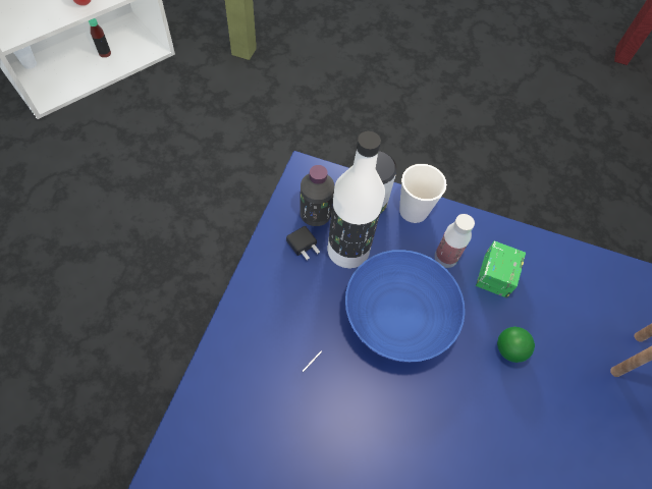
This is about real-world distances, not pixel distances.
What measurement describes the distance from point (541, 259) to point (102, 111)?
66.41 inches

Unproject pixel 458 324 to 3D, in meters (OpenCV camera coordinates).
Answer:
(0.212, 0.128, 0.856)

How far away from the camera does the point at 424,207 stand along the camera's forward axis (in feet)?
3.067

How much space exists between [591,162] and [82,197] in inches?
72.48

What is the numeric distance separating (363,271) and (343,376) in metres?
0.175

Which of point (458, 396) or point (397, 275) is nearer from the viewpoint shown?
point (458, 396)

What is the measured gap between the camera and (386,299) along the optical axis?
0.915 meters

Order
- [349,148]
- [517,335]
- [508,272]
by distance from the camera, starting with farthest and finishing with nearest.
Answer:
1. [349,148]
2. [508,272]
3. [517,335]

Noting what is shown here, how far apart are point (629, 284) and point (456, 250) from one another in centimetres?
33.5

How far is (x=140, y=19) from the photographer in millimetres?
2232

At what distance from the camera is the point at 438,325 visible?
34.94 inches

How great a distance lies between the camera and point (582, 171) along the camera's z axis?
6.519ft

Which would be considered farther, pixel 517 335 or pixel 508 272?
pixel 508 272

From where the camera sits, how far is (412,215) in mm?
971

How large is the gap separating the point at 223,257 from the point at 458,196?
849 mm

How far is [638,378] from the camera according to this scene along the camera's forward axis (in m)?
0.875

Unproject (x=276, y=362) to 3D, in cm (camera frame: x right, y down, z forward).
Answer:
(-7.9, 18.8, 85.6)

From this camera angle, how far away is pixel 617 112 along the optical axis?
2.142 meters

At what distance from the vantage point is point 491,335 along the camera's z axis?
897 mm

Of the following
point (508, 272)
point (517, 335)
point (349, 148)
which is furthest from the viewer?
point (349, 148)

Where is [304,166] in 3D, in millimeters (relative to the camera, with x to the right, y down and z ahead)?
(-43, -152, 1046)

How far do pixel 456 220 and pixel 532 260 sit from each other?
211 millimetres

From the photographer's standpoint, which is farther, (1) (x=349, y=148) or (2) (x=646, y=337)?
(1) (x=349, y=148)
